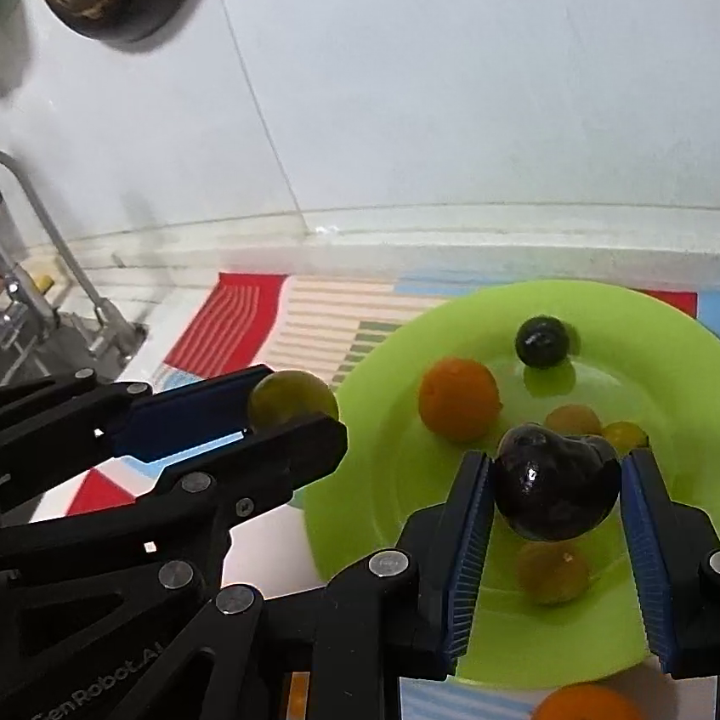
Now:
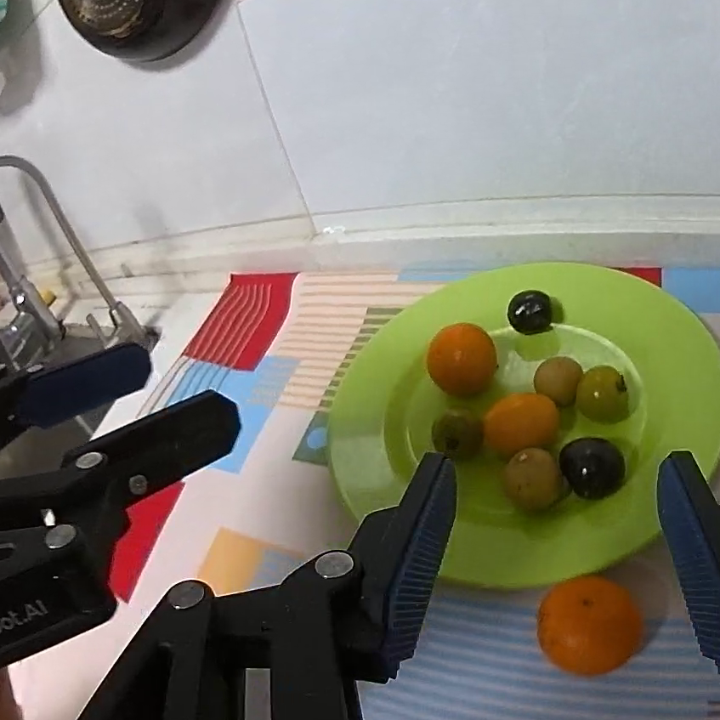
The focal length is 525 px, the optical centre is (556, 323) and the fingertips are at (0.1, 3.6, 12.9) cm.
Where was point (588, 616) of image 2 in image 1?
out of view
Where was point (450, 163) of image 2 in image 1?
[456, 160]
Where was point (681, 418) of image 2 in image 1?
[713, 477]
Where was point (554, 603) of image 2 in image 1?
[548, 717]
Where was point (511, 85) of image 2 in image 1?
[528, 71]
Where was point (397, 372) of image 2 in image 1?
[386, 406]
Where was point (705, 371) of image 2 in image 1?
out of view
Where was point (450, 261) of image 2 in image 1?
[454, 272]
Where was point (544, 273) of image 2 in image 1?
[560, 294]
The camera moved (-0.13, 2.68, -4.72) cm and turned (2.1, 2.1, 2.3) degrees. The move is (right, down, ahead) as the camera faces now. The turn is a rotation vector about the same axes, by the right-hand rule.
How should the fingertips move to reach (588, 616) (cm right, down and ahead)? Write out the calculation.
Match in image 1: out of view, so can't triangulate
Depth ≈ 17.1 cm
Right of the camera ≈ 1.1 cm
Down from the camera ≈ 10.8 cm
From the fingertips = (right, down, depth) − fingertips = (1.1, 10.8, 17.1) − (0.1, 3.6, 12.9) = (1.0, 7.2, 4.2) cm
Between the fingers? no
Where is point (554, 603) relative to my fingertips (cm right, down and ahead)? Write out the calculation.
Match in image 1: (548, 717)
Lens distortion: too large to triangulate
Depth ≈ 17.9 cm
Right of the camera ≈ -0.1 cm
Down from the camera ≈ 10.6 cm
From the fingertips = (right, down, depth) − fingertips = (-0.1, 10.6, 17.9) − (0.1, 3.6, 12.9) = (-0.2, 7.0, 5.0) cm
Between the fingers? no
